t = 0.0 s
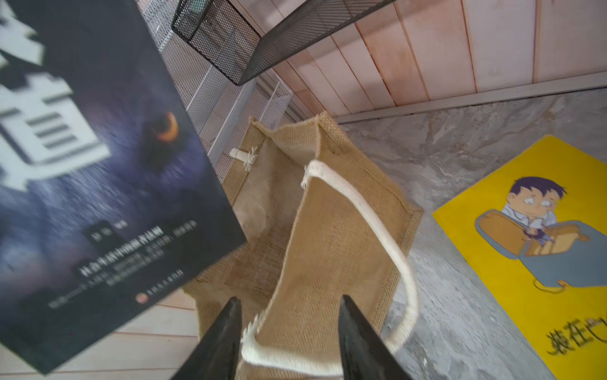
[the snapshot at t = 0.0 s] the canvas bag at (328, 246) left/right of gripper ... right
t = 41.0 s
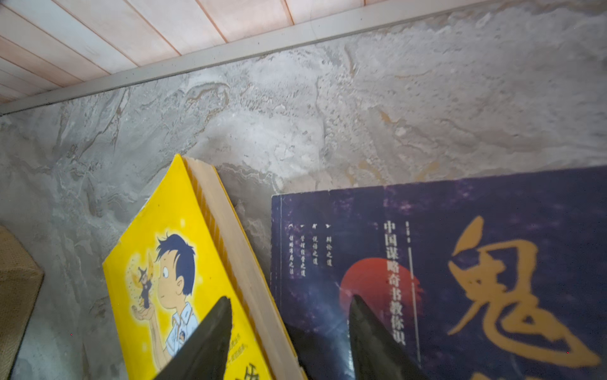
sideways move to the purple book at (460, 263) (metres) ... 0.07 to the right
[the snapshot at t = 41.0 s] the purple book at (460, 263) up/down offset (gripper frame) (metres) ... 0.02 up
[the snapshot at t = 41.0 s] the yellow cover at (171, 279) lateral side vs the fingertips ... left
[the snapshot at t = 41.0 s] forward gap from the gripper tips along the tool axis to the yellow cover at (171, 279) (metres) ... 0.04
